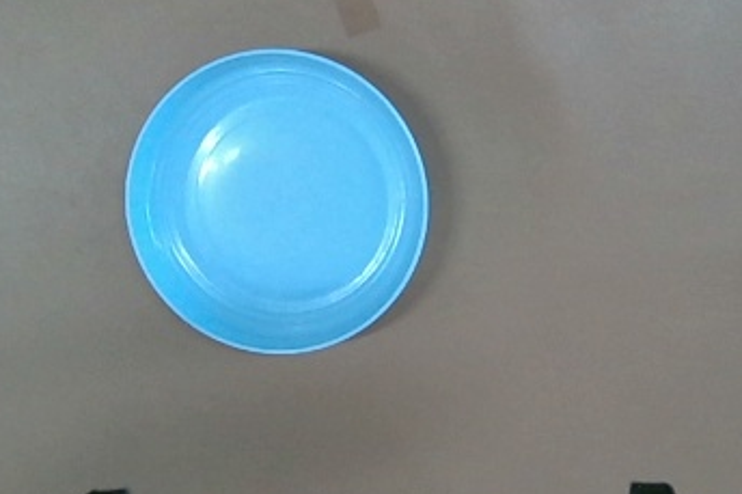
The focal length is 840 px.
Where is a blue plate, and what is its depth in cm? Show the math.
Location: (277, 199)
Opposite edges: (276, 50), (276, 354)
Size in pixels = 354 - 50 = 304 px
True size ≈ 19.9 cm
Distance from the camera = focal length × true size / size in pixels = 840 × 19.9 / 304 = 55.0 cm
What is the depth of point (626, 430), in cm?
56.3
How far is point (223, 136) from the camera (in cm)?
55.6
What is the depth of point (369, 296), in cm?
55.1
